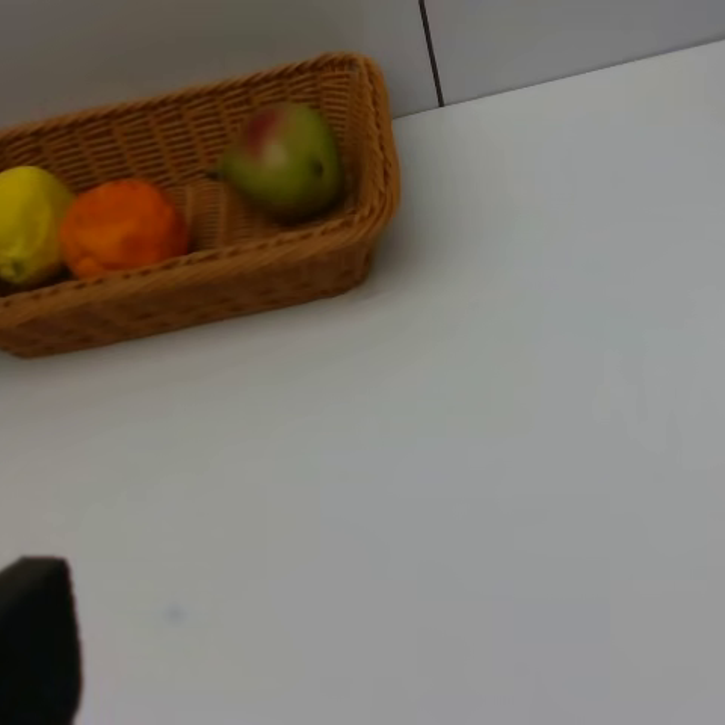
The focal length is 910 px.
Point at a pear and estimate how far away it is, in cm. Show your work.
Pixel: (281, 162)
Edge pixels: (244, 125), (336, 197)
Size in pixels = √((336 - 244)² + (197 - 125)²) = 117 px
Actual size ≈ 7.0 cm
Distance = focal length × actual size / size in pixels = 910 × 7.0 / 117 = 54.4 cm
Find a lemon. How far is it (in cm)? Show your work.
Pixel: (18, 207)
Edge pixels: (8, 280), (28, 167)
Size in pixels = √((28 - 8)² + (280 - 167)²) = 115 px
Actual size ≈ 7.3 cm
Distance = focal length × actual size / size in pixels = 910 × 7.3 / 115 = 57.8 cm
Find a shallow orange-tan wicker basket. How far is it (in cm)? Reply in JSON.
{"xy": [246, 265], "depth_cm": 49.4}
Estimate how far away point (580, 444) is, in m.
0.45
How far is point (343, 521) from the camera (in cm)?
44.8
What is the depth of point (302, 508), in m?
0.46
